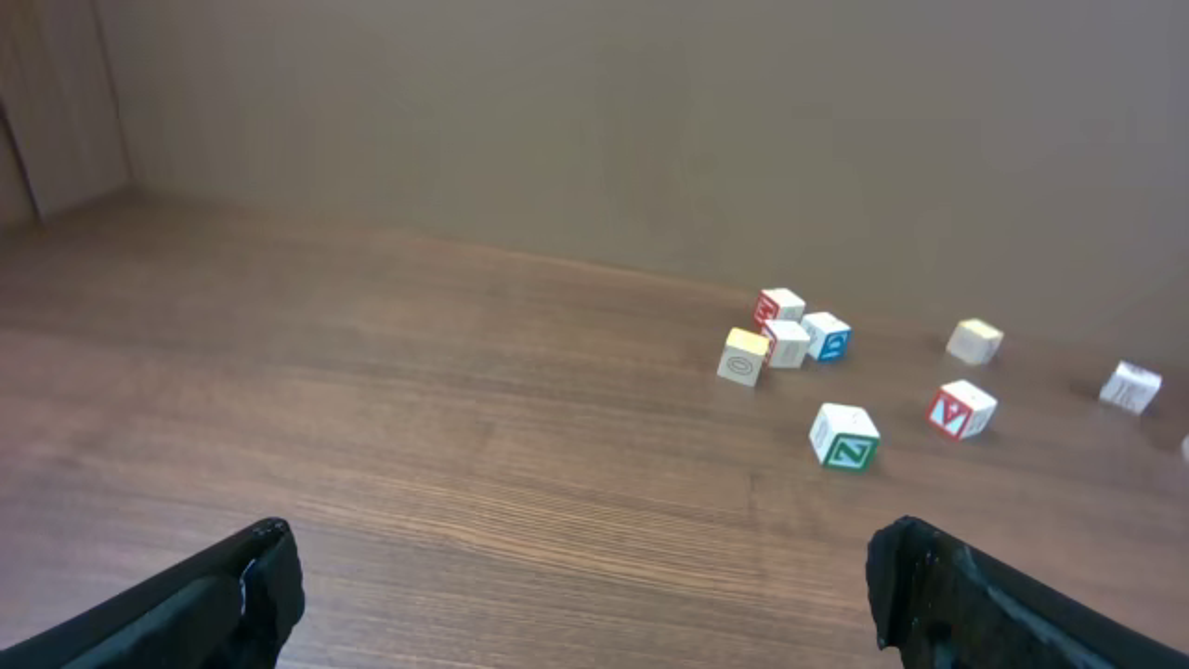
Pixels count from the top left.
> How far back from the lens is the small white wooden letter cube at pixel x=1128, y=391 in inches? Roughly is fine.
20
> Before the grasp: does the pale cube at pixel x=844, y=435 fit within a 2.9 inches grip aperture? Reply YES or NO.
YES
